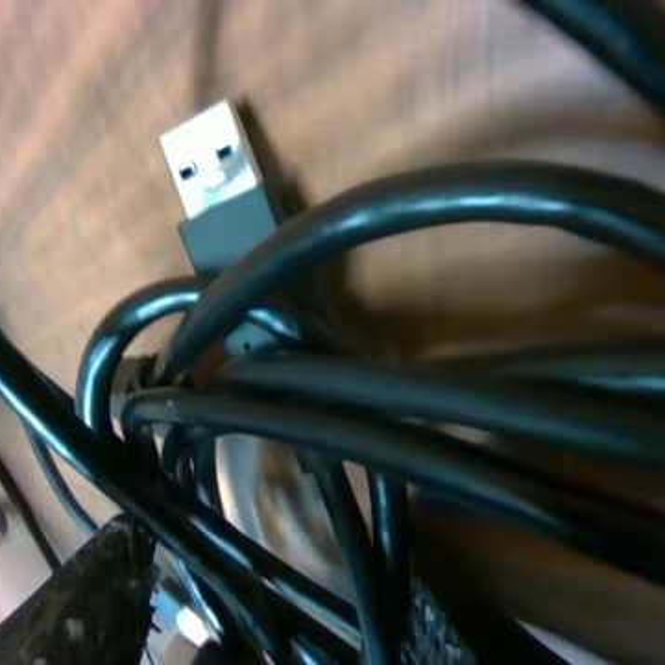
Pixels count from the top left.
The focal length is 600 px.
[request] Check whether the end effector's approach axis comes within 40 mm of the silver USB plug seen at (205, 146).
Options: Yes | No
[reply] No
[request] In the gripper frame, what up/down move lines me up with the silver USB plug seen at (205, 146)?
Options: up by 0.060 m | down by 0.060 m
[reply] up by 0.060 m
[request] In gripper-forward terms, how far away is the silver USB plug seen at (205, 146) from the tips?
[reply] 0.013 m.
